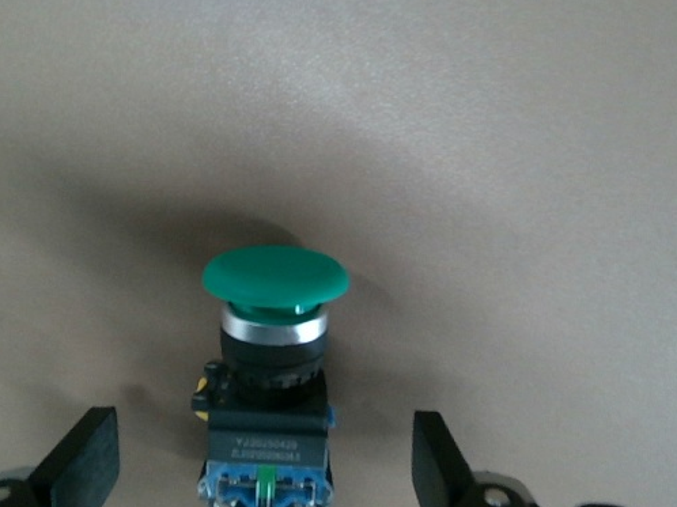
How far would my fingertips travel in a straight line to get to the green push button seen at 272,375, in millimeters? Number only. 38
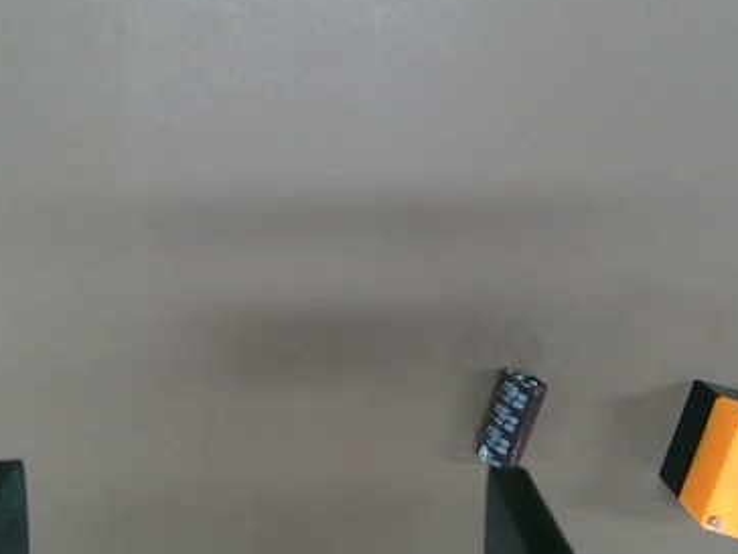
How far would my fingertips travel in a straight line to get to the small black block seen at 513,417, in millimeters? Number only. 388
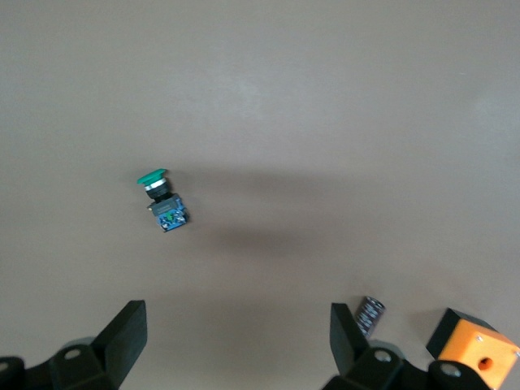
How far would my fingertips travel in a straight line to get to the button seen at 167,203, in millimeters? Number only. 268
